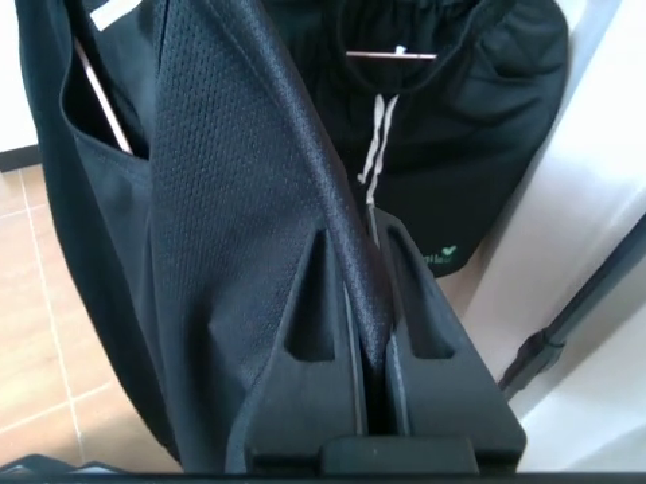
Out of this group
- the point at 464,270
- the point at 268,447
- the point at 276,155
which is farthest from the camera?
the point at 464,270

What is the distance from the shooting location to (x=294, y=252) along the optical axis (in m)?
0.136

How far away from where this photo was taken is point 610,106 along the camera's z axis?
1.557 feet

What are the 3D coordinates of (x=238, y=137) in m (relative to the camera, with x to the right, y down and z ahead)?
(-0.024, -0.030, 0.125)

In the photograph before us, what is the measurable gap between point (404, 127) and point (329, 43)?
0.128 m

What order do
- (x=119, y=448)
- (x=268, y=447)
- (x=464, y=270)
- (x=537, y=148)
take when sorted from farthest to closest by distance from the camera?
(x=119, y=448)
(x=464, y=270)
(x=537, y=148)
(x=268, y=447)

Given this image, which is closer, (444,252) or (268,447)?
(268,447)

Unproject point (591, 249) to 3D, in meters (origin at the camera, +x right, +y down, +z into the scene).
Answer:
(0.365, 0.010, 0.588)

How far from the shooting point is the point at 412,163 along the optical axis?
0.558 metres

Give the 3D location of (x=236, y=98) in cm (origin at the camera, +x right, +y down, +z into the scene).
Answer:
(-2.4, -3.9, 11.9)

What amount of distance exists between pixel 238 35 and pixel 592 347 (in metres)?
0.653

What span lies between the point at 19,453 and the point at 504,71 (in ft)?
4.092

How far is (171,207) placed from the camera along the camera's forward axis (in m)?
0.139

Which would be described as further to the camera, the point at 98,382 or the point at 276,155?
the point at 98,382

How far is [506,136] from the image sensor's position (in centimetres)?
51.7

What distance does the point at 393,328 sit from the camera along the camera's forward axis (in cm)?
9.1

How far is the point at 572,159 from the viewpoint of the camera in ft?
1.751

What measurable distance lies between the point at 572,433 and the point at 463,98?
61.9 centimetres

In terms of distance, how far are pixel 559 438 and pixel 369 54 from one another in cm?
73.6

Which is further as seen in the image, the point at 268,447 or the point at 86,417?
the point at 86,417

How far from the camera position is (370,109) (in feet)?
1.638

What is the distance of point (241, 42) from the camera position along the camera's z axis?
11.0 cm
